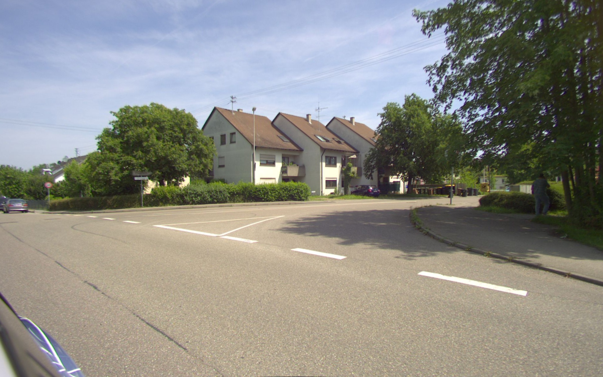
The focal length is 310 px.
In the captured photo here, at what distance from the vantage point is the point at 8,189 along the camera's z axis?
65843 millimetres

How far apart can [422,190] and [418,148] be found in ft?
44.9

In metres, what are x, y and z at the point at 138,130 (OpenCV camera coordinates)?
(-13.53, -4.74, 26.79)

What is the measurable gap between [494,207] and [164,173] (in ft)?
86.7

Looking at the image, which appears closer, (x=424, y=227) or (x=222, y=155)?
(x=424, y=227)

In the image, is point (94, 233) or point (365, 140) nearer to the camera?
point (94, 233)

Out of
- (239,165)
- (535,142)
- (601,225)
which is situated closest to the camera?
(535,142)

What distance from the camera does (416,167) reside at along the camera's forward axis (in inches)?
1333

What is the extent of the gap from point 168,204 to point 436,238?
911 inches

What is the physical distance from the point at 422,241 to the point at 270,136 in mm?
33578

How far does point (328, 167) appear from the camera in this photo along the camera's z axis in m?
40.1

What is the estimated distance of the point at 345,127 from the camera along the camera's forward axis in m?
45.5

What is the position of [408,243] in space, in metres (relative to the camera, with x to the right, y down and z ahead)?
(2.88, 1.41, 8.08)

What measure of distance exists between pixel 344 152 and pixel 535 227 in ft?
102

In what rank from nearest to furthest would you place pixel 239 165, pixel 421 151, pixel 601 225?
pixel 601 225 → pixel 421 151 → pixel 239 165

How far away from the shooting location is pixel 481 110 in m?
11.7

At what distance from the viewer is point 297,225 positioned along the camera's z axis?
1172cm

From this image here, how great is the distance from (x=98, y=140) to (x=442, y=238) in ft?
104

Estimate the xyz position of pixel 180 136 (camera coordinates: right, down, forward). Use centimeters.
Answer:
(-1057, -454, 2854)

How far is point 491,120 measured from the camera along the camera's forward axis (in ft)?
36.5

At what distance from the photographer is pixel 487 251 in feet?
22.1

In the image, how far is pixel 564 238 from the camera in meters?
8.90
